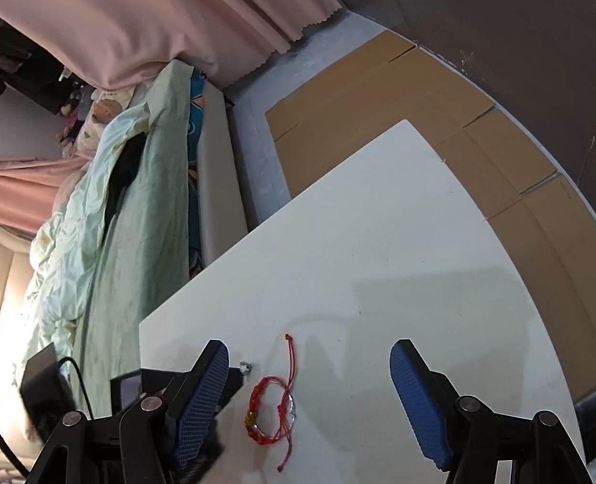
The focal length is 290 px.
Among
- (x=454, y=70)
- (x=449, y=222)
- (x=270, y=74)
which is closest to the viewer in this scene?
(x=449, y=222)

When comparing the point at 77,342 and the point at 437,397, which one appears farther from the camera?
the point at 77,342

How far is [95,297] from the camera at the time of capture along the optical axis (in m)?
0.60

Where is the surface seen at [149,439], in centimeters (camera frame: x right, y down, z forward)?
(-3.7, 4.8, 5.4)

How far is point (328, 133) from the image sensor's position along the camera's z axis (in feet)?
3.10

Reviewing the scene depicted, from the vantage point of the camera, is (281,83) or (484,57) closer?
(484,57)

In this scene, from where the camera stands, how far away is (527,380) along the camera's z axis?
4.32 inches

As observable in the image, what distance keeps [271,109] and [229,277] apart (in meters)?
1.13

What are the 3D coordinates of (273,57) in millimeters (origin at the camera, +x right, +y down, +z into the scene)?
(-144, -1078, 1462)

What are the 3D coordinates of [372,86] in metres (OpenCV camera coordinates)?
(0.252, -0.548, 0.904)

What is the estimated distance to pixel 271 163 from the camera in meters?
1.08

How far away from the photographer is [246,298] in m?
0.27

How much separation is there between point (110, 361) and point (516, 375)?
600mm

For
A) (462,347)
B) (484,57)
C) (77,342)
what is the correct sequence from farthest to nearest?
1. (77,342)
2. (484,57)
3. (462,347)

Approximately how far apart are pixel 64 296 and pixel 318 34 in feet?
5.31

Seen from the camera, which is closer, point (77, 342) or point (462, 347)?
point (462, 347)

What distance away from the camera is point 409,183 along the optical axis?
0.660 feet

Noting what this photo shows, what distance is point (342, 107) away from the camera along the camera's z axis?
3.133ft

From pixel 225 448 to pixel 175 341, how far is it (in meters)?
0.14

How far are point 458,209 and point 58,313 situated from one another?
3.324 ft

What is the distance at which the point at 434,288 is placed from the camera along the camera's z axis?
167 millimetres

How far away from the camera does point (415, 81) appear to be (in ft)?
2.62

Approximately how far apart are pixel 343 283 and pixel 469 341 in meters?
0.10
